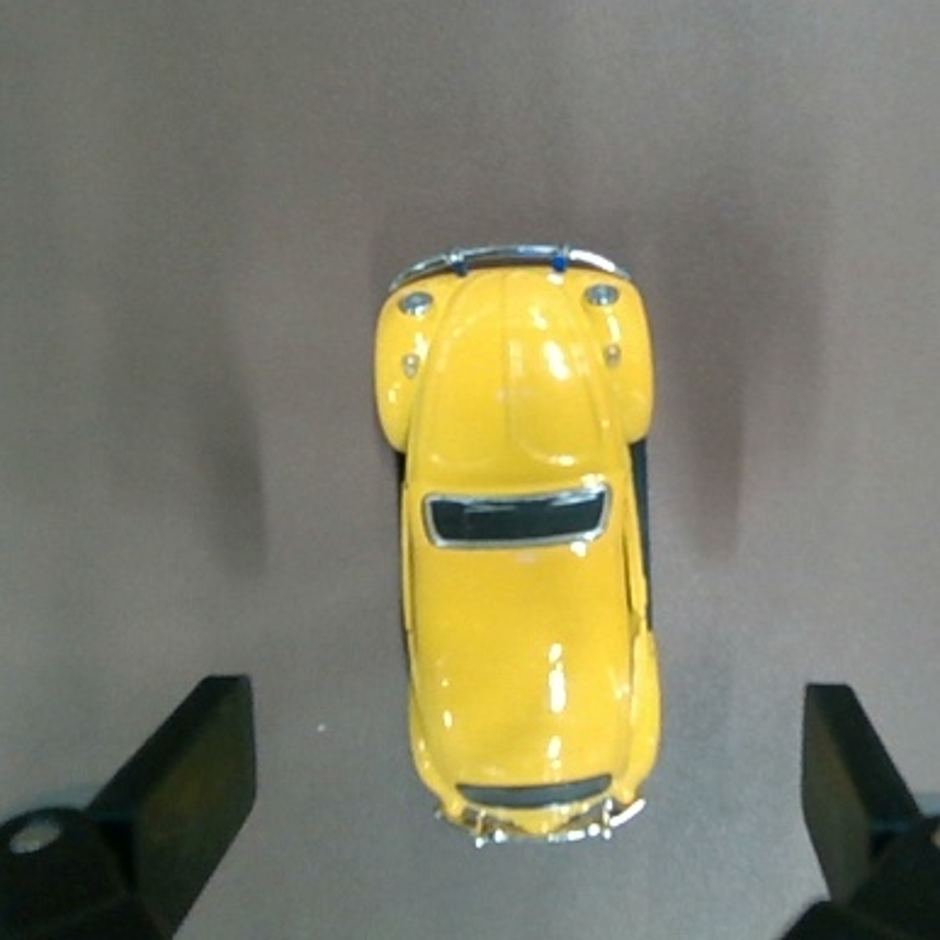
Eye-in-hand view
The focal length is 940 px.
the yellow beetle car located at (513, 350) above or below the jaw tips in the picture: above
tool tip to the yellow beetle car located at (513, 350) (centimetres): 6.3
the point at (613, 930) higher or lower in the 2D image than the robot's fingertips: lower
